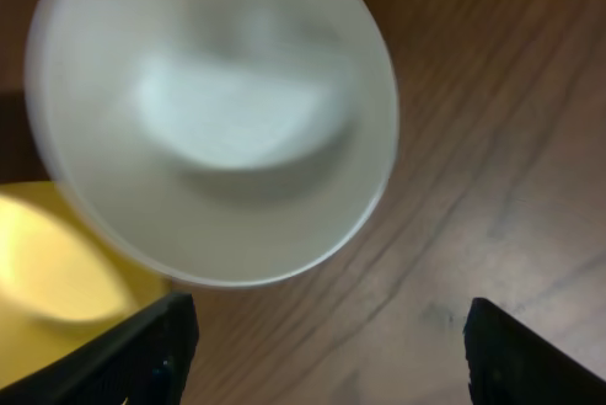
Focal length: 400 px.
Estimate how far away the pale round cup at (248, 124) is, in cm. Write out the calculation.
True span ≈ 16.4 cm
Opposite edges: (33, 124), (397, 124)
Span in the image = 397 - 33 = 364 px
Distance = focal length * true span / span in the image = 400 * 16.4 / 364 = 18.0 cm
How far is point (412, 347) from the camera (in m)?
0.20
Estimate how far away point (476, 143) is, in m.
0.17
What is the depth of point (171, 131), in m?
0.17
